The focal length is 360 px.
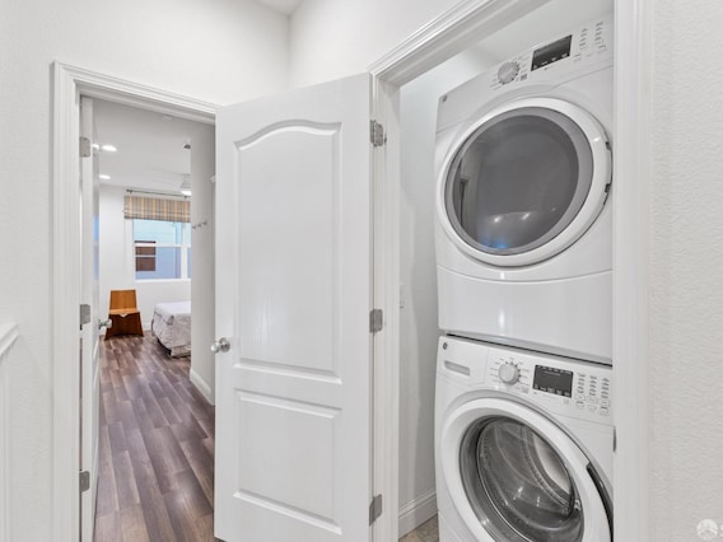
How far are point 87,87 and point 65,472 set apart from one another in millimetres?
1595

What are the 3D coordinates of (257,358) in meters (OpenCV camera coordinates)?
(-0.46, 0.39, 1.63)

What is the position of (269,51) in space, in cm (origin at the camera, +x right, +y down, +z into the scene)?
(-52, -124, 204)

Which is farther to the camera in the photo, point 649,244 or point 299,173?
point 299,173

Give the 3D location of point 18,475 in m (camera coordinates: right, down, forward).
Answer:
(-1.32, 0.79, 1.43)

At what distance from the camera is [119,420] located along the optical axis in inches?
121

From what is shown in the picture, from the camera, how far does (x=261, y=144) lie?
1.63 meters

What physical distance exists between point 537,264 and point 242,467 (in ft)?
5.09

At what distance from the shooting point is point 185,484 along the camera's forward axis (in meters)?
2.20

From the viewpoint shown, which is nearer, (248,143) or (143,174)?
(248,143)

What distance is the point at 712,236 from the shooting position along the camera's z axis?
633mm

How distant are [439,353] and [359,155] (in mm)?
833

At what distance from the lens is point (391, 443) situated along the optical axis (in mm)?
1484

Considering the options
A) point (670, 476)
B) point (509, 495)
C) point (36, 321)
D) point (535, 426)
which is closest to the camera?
point (670, 476)

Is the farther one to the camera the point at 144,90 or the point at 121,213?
the point at 121,213

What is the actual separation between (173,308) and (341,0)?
4.87 meters

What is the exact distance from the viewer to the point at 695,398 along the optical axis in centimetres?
65

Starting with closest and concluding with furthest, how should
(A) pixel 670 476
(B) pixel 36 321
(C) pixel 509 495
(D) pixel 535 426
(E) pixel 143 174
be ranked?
1. (A) pixel 670 476
2. (D) pixel 535 426
3. (C) pixel 509 495
4. (B) pixel 36 321
5. (E) pixel 143 174

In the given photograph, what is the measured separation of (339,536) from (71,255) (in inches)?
62.2

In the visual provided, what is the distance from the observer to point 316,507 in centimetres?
150

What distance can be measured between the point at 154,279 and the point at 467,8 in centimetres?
756

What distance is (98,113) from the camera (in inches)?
128

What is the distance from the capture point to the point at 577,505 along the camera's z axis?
106 centimetres
